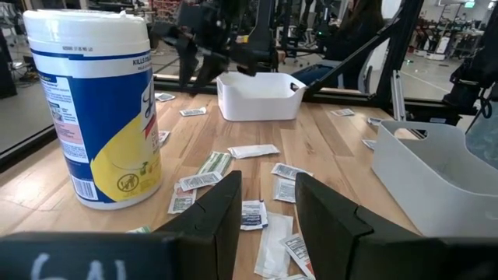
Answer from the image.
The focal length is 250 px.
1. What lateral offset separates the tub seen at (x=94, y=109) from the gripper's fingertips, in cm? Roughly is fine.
17 centimeters to the left
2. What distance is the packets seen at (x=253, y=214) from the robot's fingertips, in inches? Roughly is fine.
About 9 inches
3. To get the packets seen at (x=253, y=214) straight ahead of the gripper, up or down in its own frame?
Down
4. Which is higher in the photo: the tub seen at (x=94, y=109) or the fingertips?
The tub seen at (x=94, y=109)
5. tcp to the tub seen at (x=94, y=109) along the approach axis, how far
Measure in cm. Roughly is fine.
About 15 centimeters
